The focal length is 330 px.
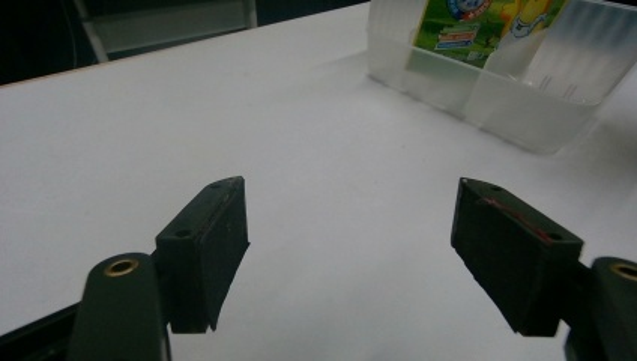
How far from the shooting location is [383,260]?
0.639 feet

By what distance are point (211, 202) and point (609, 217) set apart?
273mm

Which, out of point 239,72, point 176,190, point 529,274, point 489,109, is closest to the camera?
point 529,274

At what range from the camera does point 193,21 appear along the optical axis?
5.265 feet

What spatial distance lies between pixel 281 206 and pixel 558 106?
8.66 inches

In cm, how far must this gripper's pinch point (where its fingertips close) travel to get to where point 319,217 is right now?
10.7

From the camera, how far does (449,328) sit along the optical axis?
0.546ft

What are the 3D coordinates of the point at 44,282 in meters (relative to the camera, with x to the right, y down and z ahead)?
(-0.151, 0.056, 0.178)

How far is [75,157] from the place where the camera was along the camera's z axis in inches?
10.09

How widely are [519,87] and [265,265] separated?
235 millimetres

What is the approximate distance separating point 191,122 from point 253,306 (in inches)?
7.53

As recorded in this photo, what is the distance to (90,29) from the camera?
1.366m

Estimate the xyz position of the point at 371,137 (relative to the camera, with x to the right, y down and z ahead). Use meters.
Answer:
(0.047, -0.038, 0.287)

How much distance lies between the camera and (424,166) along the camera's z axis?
0.856 ft

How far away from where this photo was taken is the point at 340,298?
0.579ft

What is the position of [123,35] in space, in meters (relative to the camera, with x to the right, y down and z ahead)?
(-0.882, -0.658, 1.464)

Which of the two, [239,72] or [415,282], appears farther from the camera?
[239,72]

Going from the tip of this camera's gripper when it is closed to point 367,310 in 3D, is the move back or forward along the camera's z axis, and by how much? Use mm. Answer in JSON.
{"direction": "forward", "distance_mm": 59}

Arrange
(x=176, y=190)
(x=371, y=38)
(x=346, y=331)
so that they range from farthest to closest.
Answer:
(x=371, y=38), (x=176, y=190), (x=346, y=331)

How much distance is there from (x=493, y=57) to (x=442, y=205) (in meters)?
0.152

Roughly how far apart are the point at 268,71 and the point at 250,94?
5.7 cm

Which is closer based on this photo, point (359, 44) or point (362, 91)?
point (362, 91)

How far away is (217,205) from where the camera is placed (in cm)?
8.2

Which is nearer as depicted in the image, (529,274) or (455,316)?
(529,274)

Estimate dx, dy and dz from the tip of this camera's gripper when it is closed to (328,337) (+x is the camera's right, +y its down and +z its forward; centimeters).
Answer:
(-0.5, 7.0, 4.8)

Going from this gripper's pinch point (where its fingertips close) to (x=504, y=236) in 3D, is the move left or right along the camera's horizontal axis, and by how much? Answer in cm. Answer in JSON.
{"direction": "right", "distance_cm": 3.5}

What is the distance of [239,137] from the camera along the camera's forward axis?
28.2 centimetres
